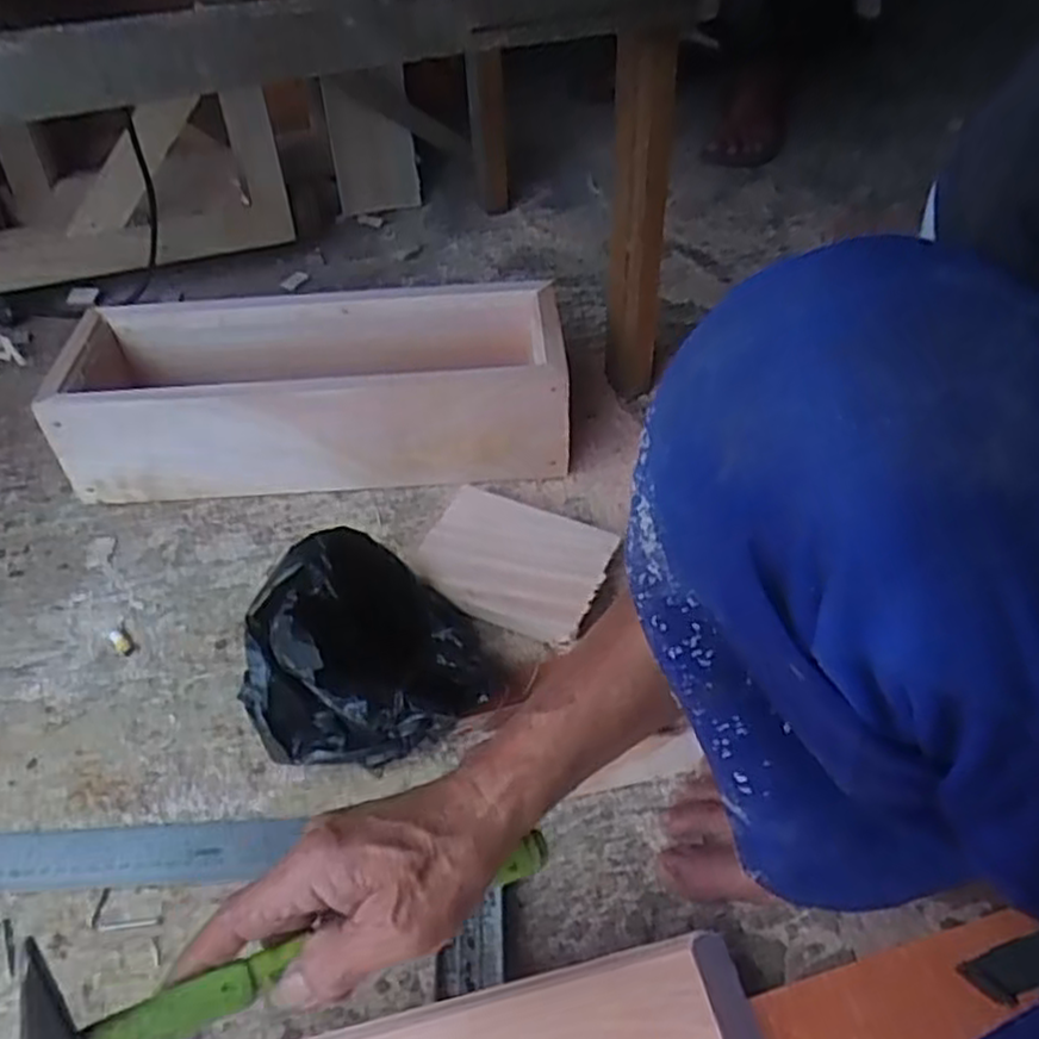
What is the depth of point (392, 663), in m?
0.531
